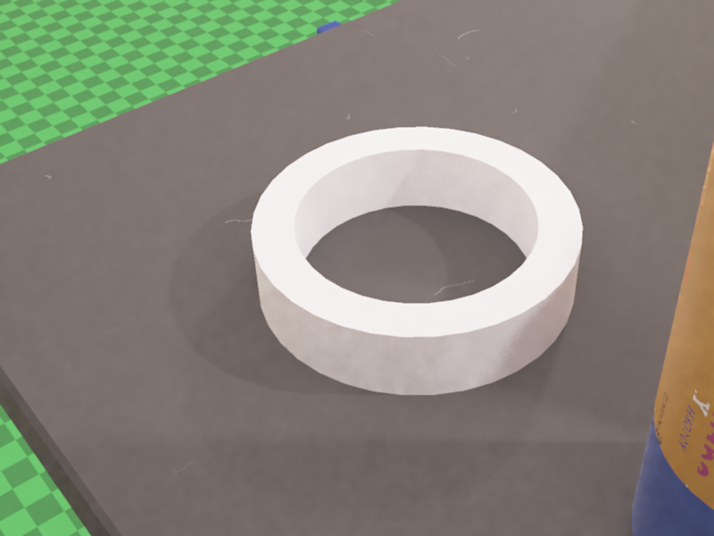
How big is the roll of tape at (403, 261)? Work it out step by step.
Actual size ≈ 9.6 cm
Edges: (255, 261), (578, 261)
Size in the image = 578 - 255 = 323 px
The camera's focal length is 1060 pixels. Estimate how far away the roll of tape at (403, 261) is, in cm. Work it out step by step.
Depth = focal length * actual size / size in the image = 1060 * 9.6 / 323 = 31.5 cm
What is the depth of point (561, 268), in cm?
31.2
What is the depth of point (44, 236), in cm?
37.0
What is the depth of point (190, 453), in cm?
29.6
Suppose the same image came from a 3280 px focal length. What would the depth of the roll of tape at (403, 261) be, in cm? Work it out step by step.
Depth = focal length * actual size / size in the image = 3280 * 9.6 / 323 = 97.5 cm
